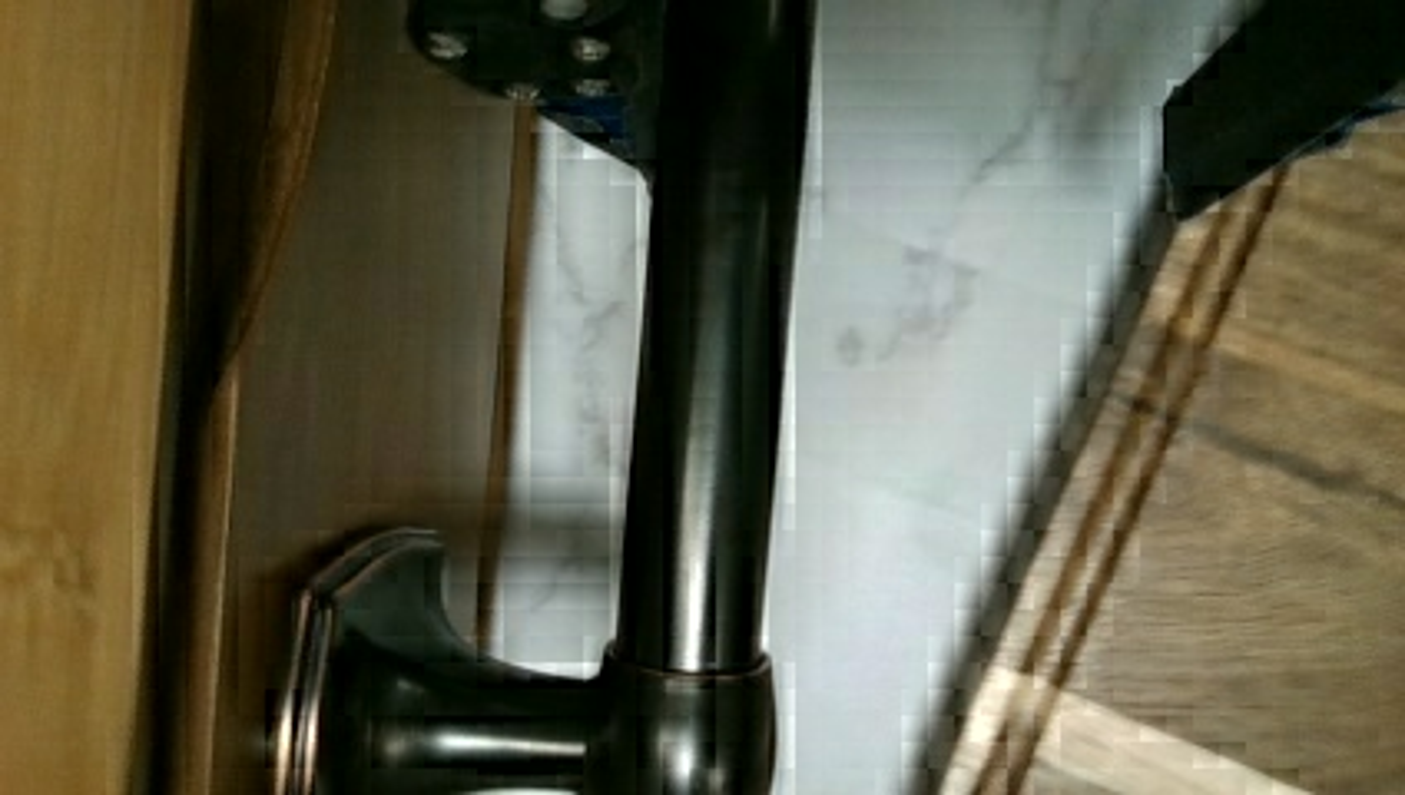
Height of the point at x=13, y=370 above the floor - 0.128 metres.
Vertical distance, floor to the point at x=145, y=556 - 0.128 metres.
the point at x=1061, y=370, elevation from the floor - 0.000 metres.
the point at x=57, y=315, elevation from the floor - 0.128 metres.
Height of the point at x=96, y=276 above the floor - 0.128 metres.
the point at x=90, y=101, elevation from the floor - 0.128 metres.
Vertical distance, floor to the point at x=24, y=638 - 0.129 metres.
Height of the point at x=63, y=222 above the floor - 0.128 metres.
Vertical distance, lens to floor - 0.222 metres.
